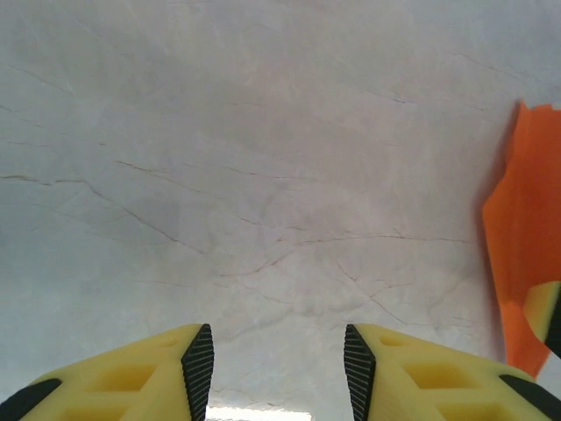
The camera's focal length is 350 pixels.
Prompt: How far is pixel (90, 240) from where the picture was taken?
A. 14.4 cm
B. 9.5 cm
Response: A

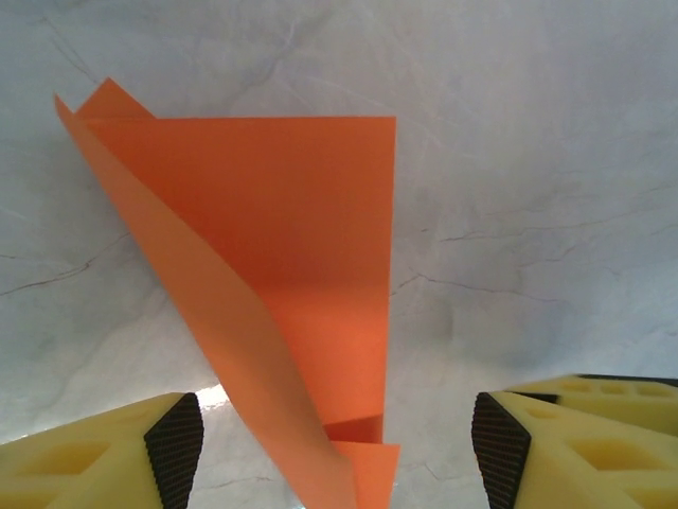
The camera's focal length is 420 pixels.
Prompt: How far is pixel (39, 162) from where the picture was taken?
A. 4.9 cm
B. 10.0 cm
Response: B

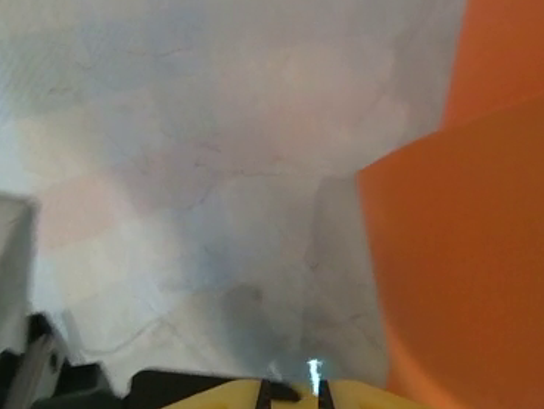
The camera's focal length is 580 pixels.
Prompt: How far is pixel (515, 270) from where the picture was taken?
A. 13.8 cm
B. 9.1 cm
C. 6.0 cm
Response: B

